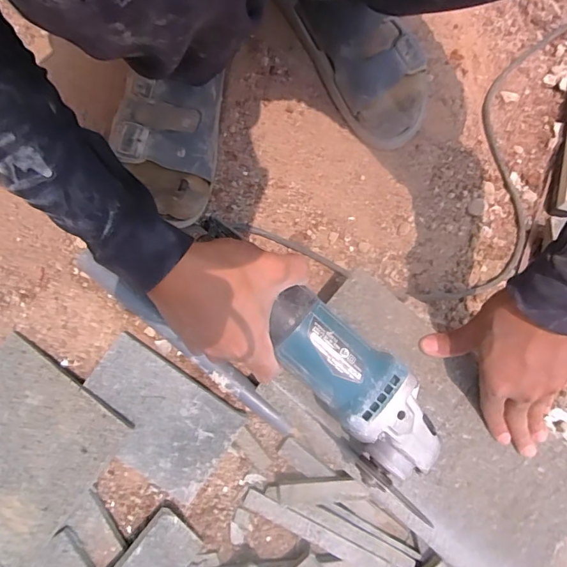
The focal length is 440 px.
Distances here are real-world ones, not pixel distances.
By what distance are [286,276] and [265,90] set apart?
0.30 meters

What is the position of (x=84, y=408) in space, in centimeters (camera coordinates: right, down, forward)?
(-18.6, 11.7, 41.2)

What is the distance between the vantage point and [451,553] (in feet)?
1.27

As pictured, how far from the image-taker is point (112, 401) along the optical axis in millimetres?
429

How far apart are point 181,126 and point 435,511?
0.43m

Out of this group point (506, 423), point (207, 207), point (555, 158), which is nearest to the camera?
point (506, 423)

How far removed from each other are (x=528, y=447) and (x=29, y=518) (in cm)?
45.0

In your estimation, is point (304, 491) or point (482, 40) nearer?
point (304, 491)

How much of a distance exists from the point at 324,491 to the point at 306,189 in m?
0.31

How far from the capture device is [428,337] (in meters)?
0.41

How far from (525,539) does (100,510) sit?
0.39m

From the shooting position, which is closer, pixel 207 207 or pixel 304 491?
pixel 304 491

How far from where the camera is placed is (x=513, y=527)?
0.39 metres

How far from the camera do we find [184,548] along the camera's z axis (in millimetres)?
418

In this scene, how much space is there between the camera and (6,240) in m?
0.46

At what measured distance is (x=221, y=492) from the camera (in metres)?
0.45

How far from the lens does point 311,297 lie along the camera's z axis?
0.33 m

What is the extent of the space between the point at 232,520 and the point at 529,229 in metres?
0.45

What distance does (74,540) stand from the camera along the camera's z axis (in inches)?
15.81

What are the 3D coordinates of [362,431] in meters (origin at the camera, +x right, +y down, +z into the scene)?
(0.057, 0.105, 0.314)

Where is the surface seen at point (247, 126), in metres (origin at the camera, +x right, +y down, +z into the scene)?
(-0.041, -0.178, 0.499)

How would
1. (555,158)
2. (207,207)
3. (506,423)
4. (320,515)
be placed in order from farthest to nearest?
1. (555,158)
2. (207,207)
3. (320,515)
4. (506,423)
